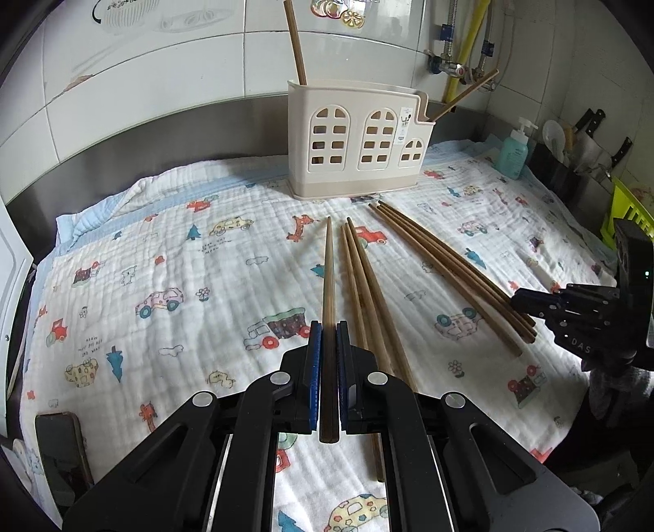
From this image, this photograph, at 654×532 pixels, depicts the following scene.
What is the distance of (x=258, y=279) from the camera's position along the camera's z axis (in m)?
0.217

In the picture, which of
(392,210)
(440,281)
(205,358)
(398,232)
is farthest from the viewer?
(392,210)

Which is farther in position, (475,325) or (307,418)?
(475,325)

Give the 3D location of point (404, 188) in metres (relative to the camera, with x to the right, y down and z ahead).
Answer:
(0.110, -0.111, 0.348)

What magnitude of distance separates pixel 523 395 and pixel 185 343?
287 millimetres

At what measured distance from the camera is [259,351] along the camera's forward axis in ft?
0.565

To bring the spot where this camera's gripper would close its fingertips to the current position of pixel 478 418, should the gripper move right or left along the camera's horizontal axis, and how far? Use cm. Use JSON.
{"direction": "right", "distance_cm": 4.5}

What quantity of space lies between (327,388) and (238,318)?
119 millimetres

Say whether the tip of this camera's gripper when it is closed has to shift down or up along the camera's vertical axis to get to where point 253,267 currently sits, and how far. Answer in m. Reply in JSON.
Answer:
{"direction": "up", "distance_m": 0.032}

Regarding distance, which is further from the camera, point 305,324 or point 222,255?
point 222,255

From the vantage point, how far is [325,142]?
259 millimetres

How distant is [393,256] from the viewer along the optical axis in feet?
0.821

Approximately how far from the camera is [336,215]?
29.0 centimetres

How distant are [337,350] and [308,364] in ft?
0.079

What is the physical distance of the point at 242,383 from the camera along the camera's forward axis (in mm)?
153

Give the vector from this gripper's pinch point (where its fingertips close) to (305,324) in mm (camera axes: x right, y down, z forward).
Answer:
(-19, 11, 61)

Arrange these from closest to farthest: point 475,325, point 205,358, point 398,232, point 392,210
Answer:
point 205,358 → point 475,325 → point 398,232 → point 392,210

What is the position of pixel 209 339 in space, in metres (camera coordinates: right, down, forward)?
(-0.093, 0.058, 0.173)

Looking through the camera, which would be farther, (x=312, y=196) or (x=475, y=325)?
(x=312, y=196)

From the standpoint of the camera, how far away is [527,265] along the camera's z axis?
26.1 centimetres

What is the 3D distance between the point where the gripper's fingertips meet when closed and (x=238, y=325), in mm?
90

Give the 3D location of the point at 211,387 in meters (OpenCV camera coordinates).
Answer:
(-0.083, 0.086, 0.147)

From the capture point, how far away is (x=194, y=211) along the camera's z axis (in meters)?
0.277

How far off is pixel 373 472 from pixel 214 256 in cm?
22.9

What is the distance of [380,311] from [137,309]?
0.220 meters

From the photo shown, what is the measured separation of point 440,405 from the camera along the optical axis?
0.065 metres

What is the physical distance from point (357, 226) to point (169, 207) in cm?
24.7
